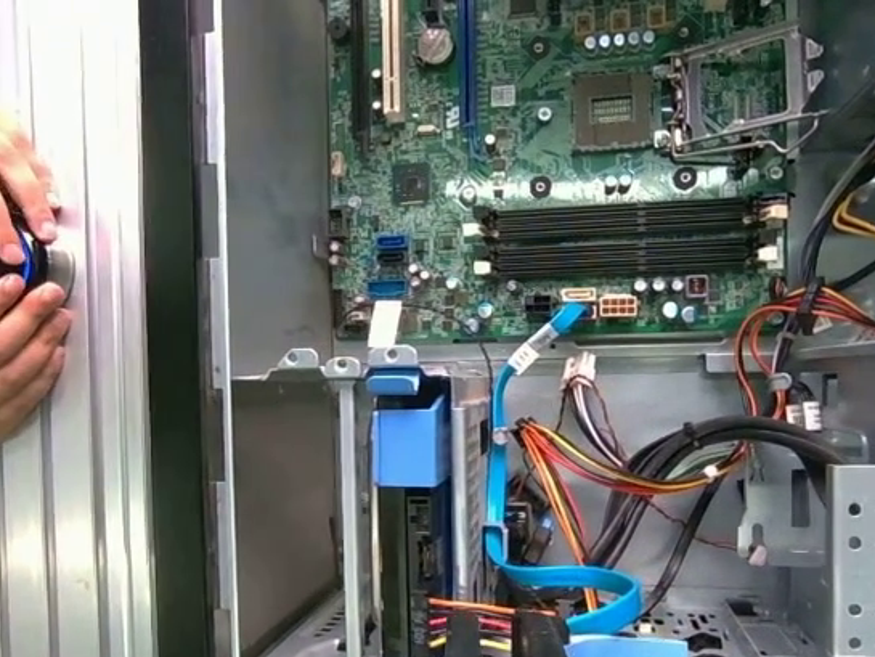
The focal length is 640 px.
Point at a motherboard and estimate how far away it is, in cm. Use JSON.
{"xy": [514, 183], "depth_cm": 34.7}
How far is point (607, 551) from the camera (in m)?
0.292
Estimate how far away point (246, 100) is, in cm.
28.6
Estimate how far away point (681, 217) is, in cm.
32.6
